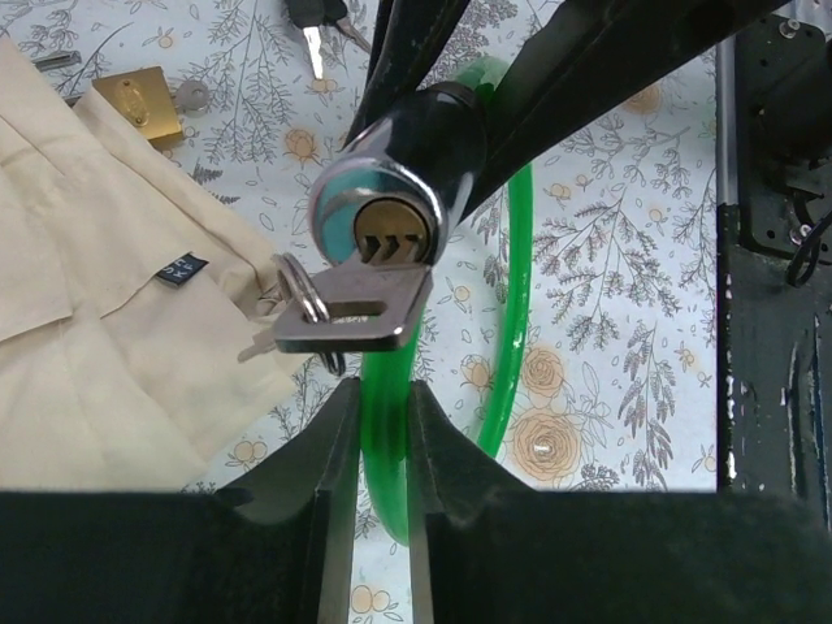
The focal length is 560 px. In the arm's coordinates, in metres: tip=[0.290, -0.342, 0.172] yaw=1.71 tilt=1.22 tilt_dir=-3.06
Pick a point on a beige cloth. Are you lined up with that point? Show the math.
Beige cloth: at (43, 373)
Going straight down, the gripper lands at: (384, 388)
Offset right in the image: about -0.126 m
Offset up in the image: about 0.022 m
Image right, in the arm's axes = (cos(yaw), sin(yaw)) = (cos(1.71), sin(1.71)) = (-0.139, 0.990)
Image up, in the arm's axes = (-sin(yaw), cos(yaw)) = (-0.990, -0.139)
Move = offset right * image right + offset up * image up = -0.126 * (-0.139, 0.990) + 0.022 * (-0.990, -0.139) = (-0.004, -0.128) m
Target = tip + move = (0.290, -0.342) + (-0.004, -0.128) = (0.286, -0.470) m
Distance to move = sqrt((-0.004)^2 + (-0.128)^2) = 0.128 m
Lined up (within 0.02 m)? 0.128 >= 0.02, so no
